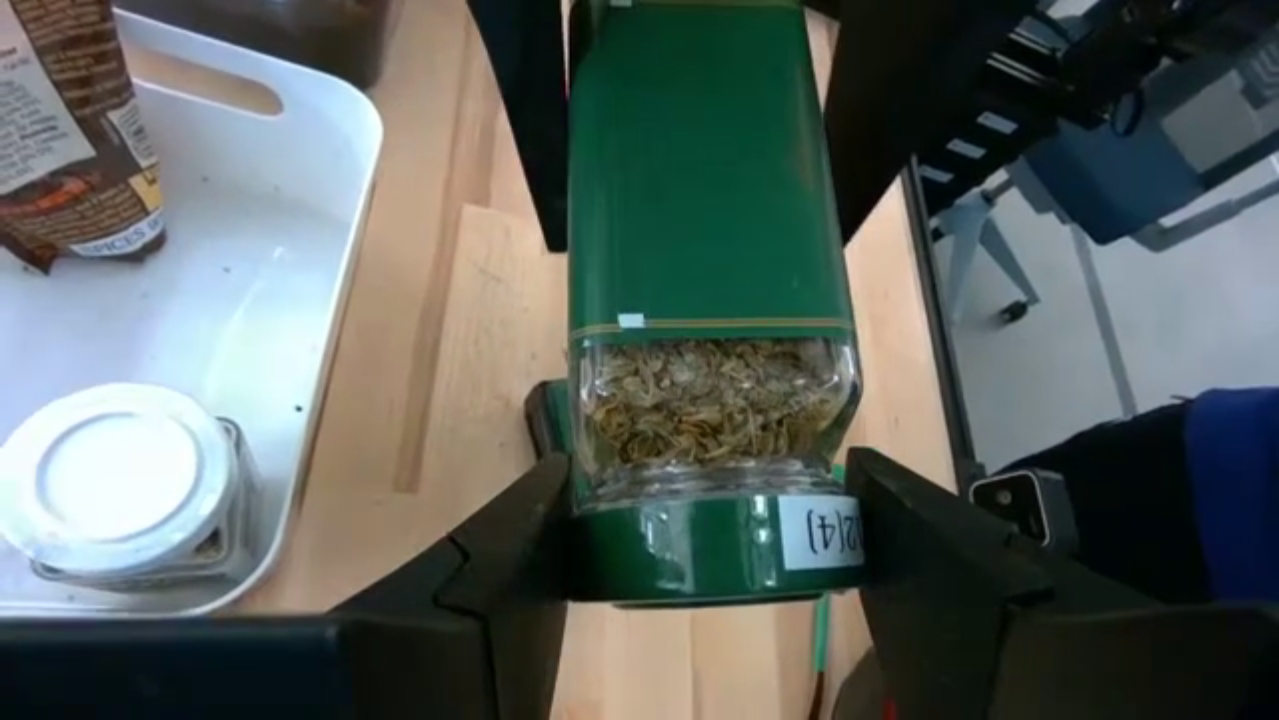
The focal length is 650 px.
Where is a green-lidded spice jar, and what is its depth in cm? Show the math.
Pixel: (712, 339)
Endpoints: (571, 304), (849, 300)
Apparent size = √((849 - 571)² + (304 - 300)²) = 278 px
Real size ≈ 3.9 cm
Depth = focal length × real size / apparent size = 650 × 3.9 / 278 = 9.1 cm
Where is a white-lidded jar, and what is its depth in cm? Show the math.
Pixel: (116, 461)
Endpoints: (118, 384), (118, 576)
Apparent size = 576 - 384 = 192 px
Real size ≈ 4.5 cm
Depth = focal length × real size / apparent size = 650 × 4.5 / 192 = 15.2 cm
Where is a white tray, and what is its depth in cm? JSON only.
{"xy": [206, 321], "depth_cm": 26.8}
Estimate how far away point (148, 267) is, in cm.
26.7
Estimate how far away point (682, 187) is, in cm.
9.3
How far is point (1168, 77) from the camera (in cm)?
148.3
